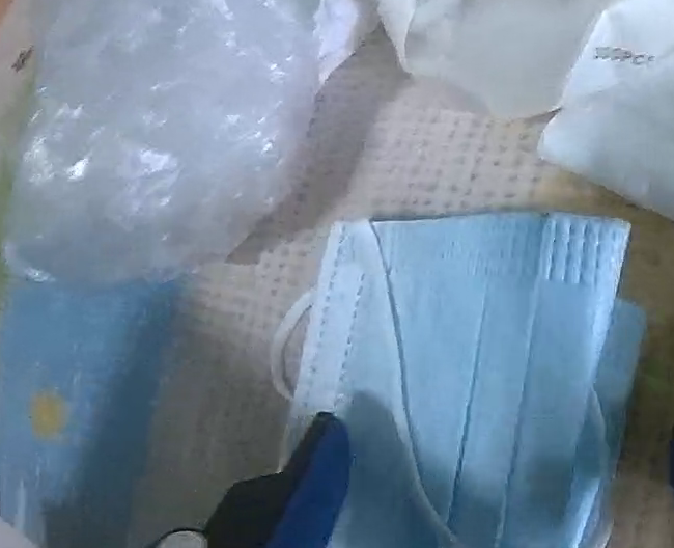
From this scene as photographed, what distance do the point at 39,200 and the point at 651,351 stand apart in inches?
6.01

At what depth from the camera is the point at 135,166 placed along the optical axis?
0.134 meters

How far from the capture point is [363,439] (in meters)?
0.122

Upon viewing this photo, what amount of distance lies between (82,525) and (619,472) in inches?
6.76

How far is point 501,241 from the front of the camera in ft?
0.359

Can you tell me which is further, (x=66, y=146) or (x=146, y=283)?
(x=146, y=283)

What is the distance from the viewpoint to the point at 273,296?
0.172m

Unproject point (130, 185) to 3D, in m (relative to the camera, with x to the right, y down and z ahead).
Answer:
(-0.048, -0.019, 0.139)

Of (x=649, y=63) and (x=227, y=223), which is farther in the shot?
(x=227, y=223)

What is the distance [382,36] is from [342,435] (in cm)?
12.3

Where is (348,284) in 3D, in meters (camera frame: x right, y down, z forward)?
(0.002, 0.002, 0.134)

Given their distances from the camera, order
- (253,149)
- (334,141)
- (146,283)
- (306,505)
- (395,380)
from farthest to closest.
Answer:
(146,283)
(334,141)
(253,149)
(395,380)
(306,505)

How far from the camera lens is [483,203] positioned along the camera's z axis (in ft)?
0.484

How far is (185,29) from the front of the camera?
121 millimetres

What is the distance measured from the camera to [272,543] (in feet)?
0.271

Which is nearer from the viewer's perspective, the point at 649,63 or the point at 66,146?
the point at 649,63

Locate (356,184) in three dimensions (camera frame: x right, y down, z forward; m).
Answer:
(0.005, -0.024, 0.170)

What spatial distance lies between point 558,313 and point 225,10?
8.8cm

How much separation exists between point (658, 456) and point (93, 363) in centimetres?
17.9

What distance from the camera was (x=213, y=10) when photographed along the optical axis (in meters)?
0.121

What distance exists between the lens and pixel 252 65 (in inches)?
5.14

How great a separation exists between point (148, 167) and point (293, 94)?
36 millimetres

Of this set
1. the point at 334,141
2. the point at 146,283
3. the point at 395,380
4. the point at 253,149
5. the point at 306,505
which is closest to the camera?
the point at 306,505
